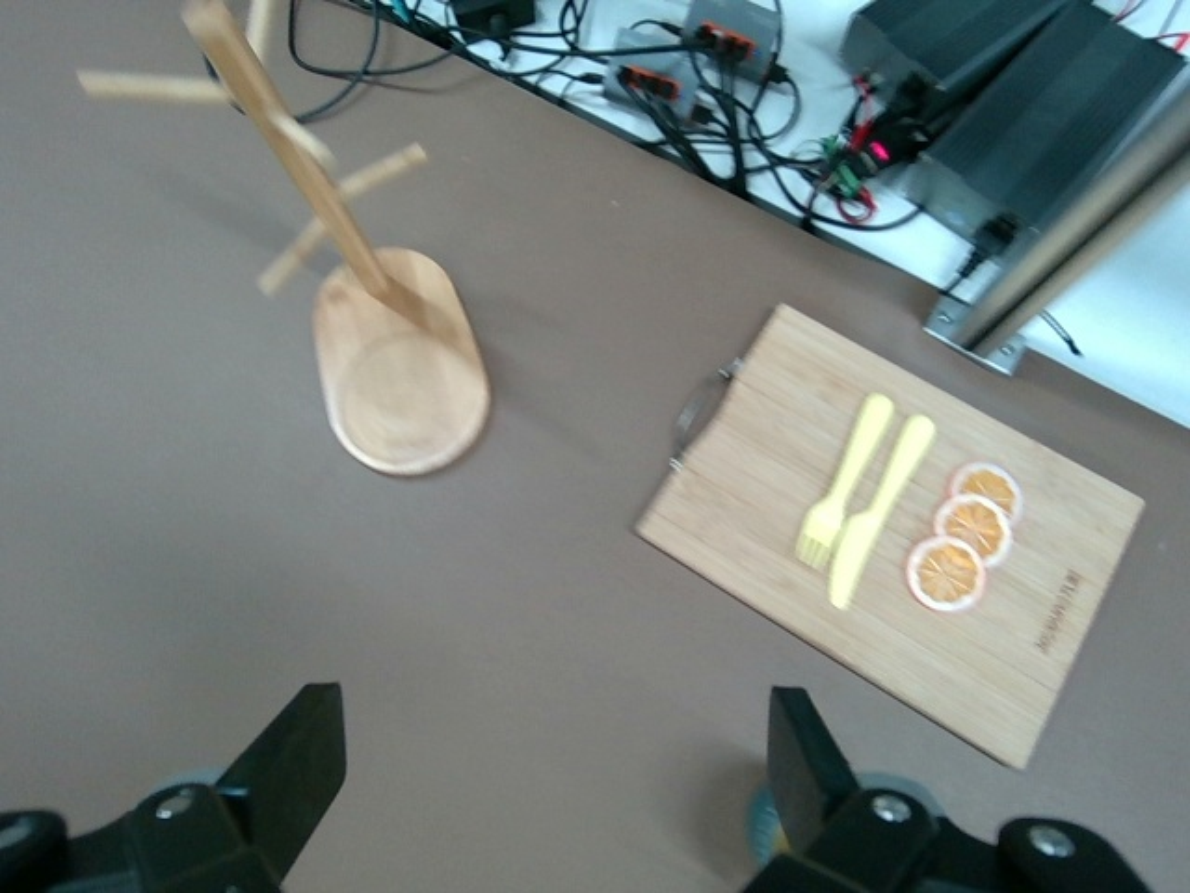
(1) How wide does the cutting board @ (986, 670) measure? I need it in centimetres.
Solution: 32.6 cm
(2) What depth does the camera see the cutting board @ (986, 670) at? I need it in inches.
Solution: 21.1 in
